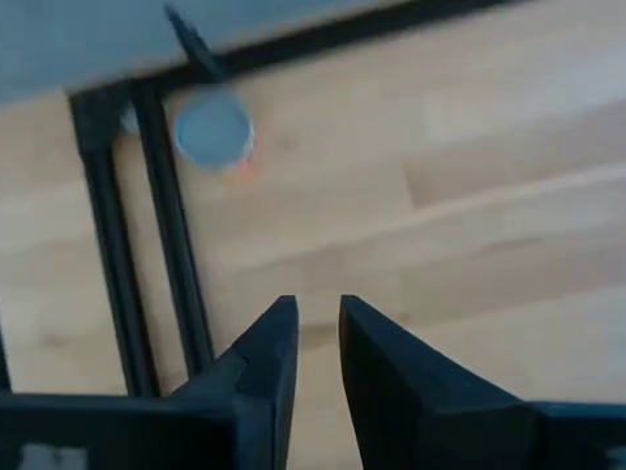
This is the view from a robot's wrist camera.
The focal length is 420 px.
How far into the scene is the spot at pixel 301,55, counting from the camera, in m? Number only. 0.361
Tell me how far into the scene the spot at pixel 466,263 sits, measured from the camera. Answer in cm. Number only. 35.3
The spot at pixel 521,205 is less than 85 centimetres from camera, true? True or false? True
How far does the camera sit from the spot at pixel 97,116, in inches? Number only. 13.6
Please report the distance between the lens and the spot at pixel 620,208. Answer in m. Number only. 0.350
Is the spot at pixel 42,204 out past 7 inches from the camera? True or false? True
